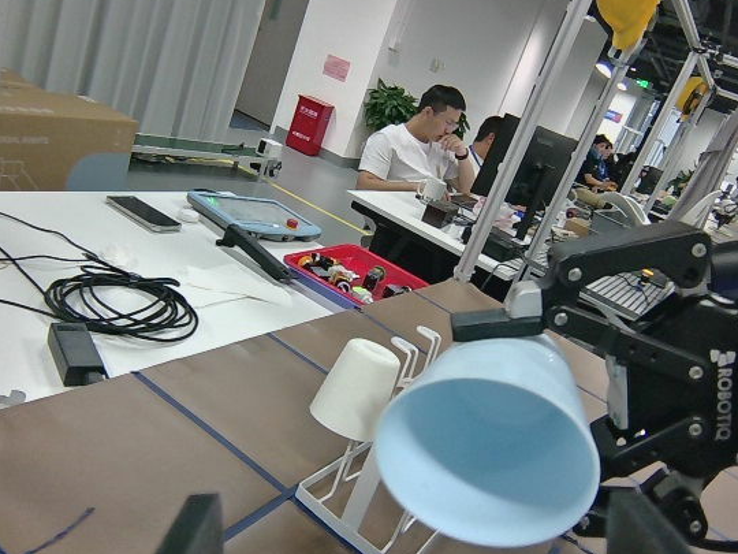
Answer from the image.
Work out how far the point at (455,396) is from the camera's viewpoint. 32.8 cm
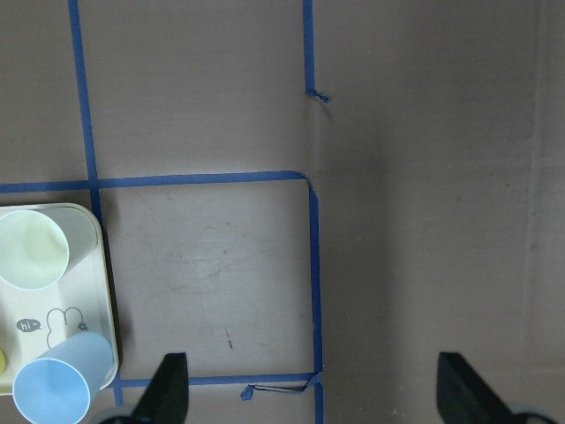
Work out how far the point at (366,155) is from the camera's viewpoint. 44.0 cm
